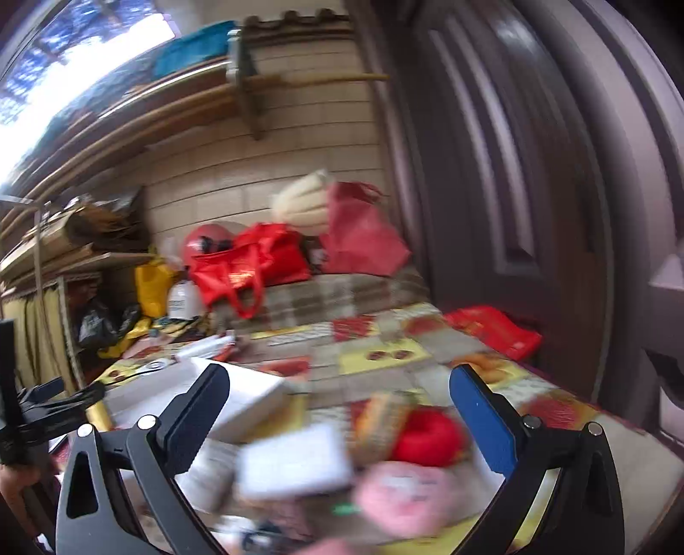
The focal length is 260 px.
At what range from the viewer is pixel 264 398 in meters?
0.308

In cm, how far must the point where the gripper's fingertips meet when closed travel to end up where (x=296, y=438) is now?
10.2

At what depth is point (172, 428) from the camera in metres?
0.061

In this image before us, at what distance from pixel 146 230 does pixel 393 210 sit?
1.193m

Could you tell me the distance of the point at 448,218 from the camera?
816 millimetres

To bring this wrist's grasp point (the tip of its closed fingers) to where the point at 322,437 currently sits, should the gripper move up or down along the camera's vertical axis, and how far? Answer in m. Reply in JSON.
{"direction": "down", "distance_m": 0.075}

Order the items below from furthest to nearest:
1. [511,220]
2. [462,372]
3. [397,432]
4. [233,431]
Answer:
1. [511,220]
2. [233,431]
3. [397,432]
4. [462,372]

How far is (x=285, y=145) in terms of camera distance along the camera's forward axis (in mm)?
1103

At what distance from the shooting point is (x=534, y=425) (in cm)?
5.9

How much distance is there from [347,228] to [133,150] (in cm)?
125.4

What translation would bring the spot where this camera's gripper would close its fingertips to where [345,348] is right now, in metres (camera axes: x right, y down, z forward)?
(0.012, 0.087, 0.418)

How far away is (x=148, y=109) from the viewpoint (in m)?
0.643

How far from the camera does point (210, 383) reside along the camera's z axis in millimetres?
89

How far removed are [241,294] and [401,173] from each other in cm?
71.5

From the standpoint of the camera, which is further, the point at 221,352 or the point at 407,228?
the point at 407,228

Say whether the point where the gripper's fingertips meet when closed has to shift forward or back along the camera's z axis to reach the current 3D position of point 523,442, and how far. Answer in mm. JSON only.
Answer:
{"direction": "back", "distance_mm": 74}

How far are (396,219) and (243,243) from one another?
1.962 ft

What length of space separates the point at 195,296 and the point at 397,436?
94.3cm

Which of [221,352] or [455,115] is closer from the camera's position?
[221,352]

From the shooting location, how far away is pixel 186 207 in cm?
108.5

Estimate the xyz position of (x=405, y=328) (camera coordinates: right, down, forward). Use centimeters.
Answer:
(15.3, 8.8, 59.0)

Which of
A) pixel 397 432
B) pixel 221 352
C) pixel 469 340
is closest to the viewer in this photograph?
pixel 397 432

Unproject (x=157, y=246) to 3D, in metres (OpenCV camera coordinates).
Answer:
(-0.795, -0.186, 0.947)

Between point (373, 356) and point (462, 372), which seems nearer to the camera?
point (462, 372)

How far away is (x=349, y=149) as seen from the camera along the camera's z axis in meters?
1.131

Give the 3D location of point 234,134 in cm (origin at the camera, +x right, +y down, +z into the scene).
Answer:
(-51.5, -76.5, 107.1)

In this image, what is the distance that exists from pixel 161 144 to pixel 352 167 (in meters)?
1.047
